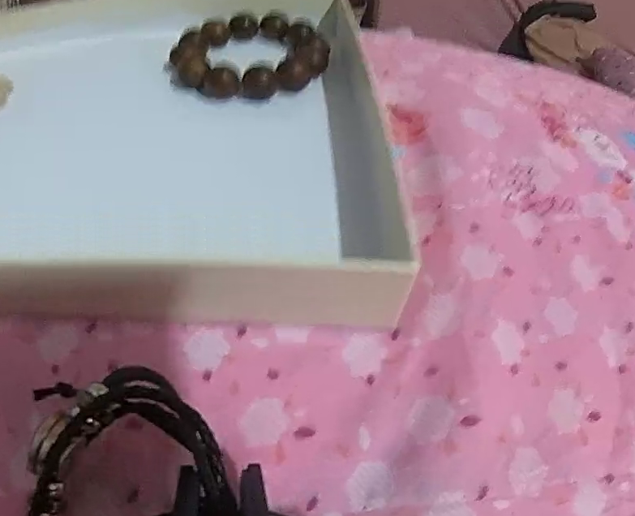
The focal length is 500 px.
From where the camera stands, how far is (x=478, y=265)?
0.18 meters

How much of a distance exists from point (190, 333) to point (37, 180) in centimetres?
11.5

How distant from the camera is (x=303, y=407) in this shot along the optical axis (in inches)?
5.81

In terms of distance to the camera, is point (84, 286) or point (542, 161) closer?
point (84, 286)

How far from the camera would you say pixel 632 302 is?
0.18 metres

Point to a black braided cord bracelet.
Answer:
[117,434]

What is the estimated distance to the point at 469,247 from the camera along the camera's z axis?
0.19 meters

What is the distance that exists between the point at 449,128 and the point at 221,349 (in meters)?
0.16

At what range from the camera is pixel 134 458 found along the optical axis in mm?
130

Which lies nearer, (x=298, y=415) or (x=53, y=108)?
(x=298, y=415)

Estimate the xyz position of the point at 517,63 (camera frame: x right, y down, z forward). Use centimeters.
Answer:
(14.9, -14.5, 32.6)

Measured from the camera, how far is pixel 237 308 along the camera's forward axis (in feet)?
0.52

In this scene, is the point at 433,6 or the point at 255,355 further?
the point at 433,6

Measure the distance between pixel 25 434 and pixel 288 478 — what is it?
0.275 feet

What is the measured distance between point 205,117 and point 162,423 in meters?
0.16

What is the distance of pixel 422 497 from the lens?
0.429 ft

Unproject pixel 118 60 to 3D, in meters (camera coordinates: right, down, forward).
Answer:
(-0.115, -0.128, 0.277)

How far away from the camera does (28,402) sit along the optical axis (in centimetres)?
13.6
